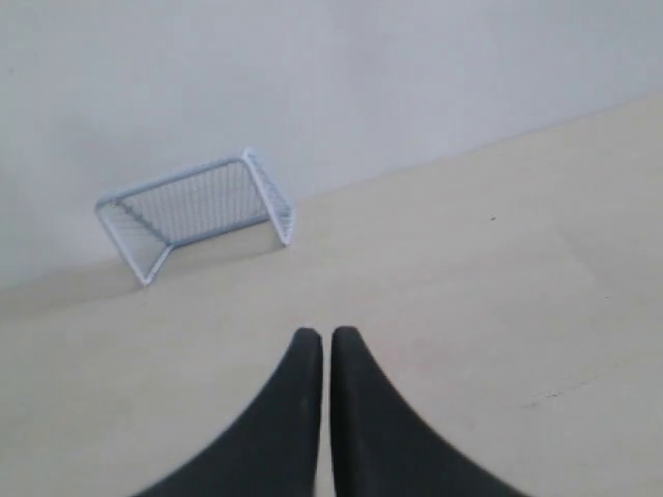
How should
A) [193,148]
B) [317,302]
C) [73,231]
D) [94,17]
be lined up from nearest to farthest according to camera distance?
[317,302] < [94,17] < [193,148] < [73,231]

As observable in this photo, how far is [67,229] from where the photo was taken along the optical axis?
29.97 inches

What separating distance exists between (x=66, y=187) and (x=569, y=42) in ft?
2.226

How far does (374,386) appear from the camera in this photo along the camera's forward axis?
0.291ft

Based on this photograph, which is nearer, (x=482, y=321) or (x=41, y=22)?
(x=482, y=321)

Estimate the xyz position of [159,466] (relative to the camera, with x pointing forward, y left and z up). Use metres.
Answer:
(0.400, 0.133, -0.185)

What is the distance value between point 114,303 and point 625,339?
22.55 inches

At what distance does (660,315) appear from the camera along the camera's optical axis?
35.4cm

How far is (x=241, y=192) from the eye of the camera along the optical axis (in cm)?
68.7

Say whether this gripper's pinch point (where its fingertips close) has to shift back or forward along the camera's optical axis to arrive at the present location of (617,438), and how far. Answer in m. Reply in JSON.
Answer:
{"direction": "forward", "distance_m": 0.173}

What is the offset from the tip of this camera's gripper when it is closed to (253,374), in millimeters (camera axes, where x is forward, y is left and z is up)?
(331, 67, -97)

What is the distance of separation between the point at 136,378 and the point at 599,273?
0.431 metres

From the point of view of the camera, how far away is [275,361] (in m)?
0.455

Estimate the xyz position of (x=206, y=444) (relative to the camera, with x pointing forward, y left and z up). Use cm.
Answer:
(40.1, 9.6, -16.9)

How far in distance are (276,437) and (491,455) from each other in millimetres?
282

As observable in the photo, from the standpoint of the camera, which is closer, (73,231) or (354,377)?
(354,377)

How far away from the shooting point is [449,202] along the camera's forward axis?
0.584 meters

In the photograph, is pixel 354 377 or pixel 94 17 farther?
pixel 94 17

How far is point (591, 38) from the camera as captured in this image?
1.956 feet

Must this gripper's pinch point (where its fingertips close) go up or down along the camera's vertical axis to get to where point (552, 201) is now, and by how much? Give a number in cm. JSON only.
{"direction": "up", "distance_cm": 5.9}

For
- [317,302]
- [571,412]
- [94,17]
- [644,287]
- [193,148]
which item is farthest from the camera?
[193,148]

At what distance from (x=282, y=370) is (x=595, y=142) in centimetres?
59.6

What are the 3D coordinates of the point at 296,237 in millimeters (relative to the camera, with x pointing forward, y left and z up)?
(641, 42, -12)

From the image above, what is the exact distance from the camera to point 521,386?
0.344 metres

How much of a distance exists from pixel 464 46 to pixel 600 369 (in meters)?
0.408

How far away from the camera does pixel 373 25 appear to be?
59.4cm

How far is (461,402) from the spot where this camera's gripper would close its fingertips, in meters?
0.262
